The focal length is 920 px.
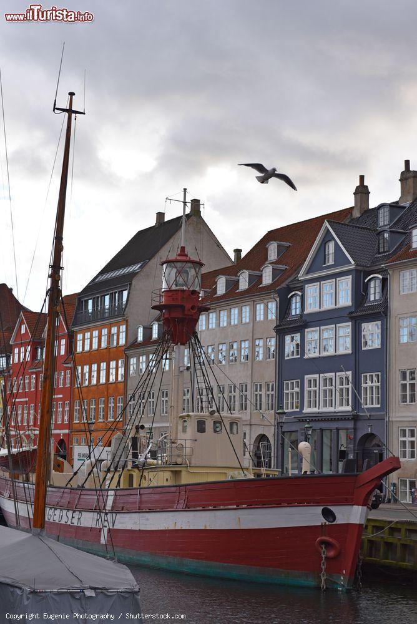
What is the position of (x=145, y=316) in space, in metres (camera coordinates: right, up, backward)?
(-5.02, -0.37, -73.06)

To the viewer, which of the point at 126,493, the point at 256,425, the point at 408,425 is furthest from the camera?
the point at 256,425

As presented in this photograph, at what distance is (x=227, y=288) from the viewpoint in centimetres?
6250

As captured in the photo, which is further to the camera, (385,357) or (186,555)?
(385,357)

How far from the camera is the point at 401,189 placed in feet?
174

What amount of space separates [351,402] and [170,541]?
19.5m

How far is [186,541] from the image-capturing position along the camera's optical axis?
30859 millimetres

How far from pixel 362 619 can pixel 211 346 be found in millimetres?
39268

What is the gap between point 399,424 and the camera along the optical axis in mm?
45844

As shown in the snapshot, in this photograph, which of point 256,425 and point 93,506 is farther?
point 256,425

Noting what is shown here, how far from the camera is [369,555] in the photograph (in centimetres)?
3195

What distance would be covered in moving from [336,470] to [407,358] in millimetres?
7411

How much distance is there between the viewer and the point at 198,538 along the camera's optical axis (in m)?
30.4

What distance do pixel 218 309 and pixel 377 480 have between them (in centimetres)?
3565

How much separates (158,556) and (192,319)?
10025mm

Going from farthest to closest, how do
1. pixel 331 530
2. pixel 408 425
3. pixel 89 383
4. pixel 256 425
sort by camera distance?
1. pixel 89 383
2. pixel 256 425
3. pixel 408 425
4. pixel 331 530

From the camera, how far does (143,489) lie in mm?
32906

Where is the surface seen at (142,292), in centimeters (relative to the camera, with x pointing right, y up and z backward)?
(-523, 155, -7262)

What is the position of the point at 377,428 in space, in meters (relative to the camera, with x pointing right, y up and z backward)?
(8.61, -5.91, -46.84)

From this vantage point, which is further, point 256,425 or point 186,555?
point 256,425

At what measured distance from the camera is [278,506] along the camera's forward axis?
2811 cm

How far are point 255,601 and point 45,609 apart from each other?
11.5 m

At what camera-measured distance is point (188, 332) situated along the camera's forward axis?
37.4m
